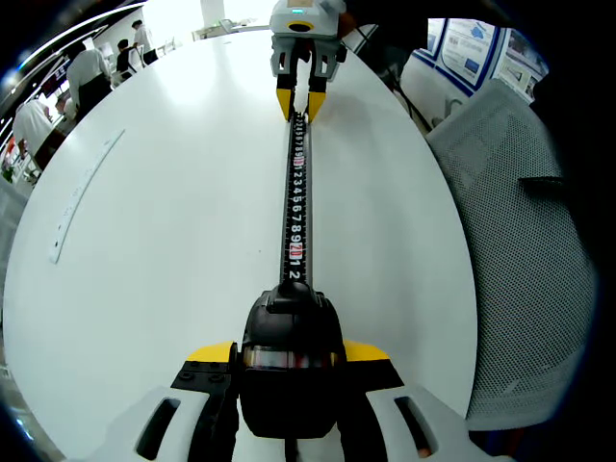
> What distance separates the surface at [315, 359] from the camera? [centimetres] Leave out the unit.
7.2
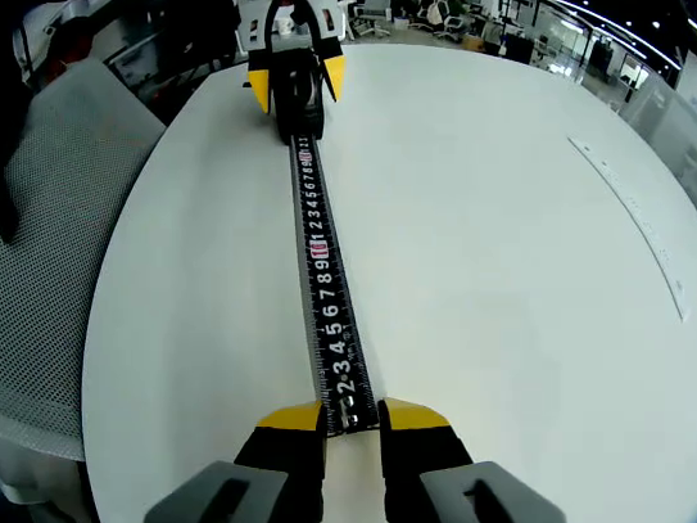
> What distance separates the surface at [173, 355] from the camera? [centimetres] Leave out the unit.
13.8
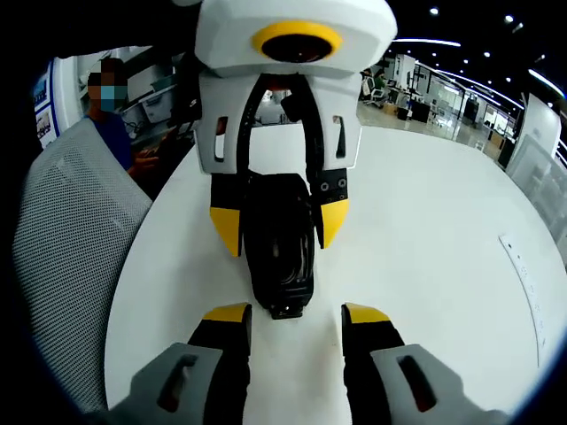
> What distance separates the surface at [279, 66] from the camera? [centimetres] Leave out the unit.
6.2
